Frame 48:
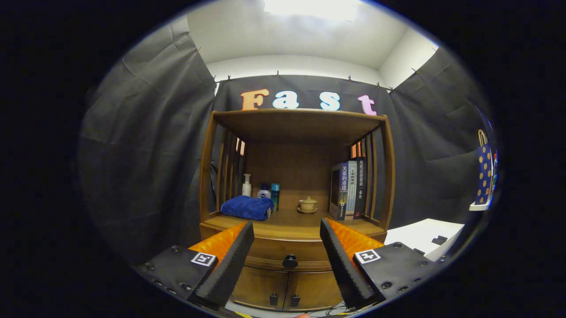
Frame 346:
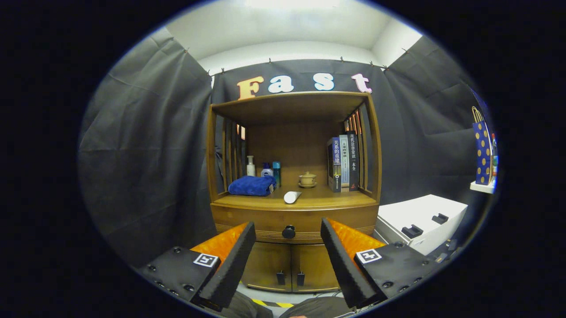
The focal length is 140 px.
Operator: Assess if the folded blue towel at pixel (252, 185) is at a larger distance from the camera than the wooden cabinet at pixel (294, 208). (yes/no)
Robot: yes
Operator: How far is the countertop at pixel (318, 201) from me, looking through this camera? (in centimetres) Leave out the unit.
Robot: 49.0
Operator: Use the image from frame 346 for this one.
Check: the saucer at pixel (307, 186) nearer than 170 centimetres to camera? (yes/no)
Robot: yes
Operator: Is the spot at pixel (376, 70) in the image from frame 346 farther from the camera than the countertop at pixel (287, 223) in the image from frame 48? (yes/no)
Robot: yes
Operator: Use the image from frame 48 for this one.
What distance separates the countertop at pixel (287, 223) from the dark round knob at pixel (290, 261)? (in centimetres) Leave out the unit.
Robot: 19.1
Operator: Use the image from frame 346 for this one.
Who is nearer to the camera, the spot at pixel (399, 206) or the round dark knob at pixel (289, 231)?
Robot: round dark knob at pixel (289, 231)
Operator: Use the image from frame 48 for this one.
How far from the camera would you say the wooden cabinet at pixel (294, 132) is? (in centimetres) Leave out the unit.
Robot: 62.3
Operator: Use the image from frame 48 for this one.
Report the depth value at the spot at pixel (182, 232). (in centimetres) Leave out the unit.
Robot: 83.3
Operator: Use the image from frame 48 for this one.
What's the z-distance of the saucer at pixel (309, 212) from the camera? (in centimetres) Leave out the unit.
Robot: 64.1
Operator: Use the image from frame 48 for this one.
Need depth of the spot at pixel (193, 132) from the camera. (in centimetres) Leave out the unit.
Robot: 109.1
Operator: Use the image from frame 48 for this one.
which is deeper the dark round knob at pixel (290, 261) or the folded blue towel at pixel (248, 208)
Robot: folded blue towel
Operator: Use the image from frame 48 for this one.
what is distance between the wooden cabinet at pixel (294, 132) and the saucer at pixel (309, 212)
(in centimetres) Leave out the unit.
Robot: 42.3
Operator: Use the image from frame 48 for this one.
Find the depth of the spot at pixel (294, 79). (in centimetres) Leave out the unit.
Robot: 149.2
